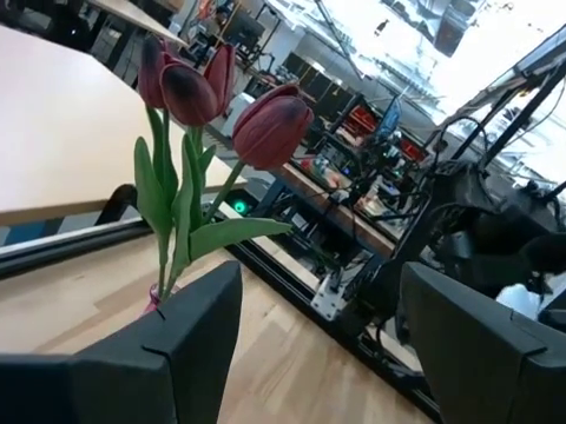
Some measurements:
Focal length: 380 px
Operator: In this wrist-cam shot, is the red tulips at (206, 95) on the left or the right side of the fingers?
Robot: left
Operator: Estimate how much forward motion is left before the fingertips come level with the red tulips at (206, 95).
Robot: around 5.3 inches
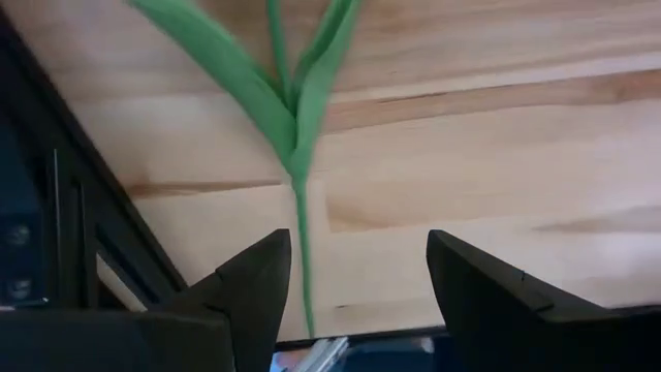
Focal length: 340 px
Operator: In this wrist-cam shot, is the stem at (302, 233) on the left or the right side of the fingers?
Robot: left
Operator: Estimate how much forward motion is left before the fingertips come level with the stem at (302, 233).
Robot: around 4.2 inches
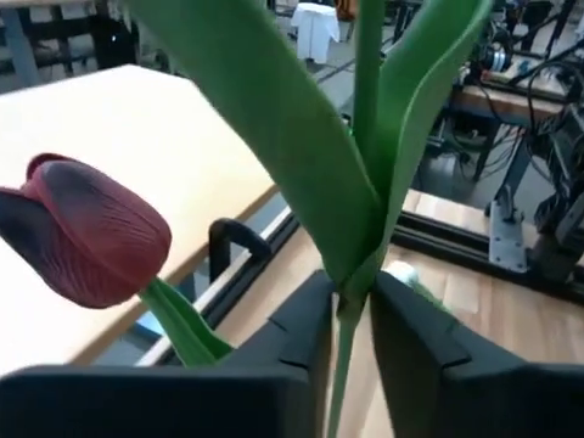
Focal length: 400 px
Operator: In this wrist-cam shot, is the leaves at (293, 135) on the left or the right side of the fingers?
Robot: left
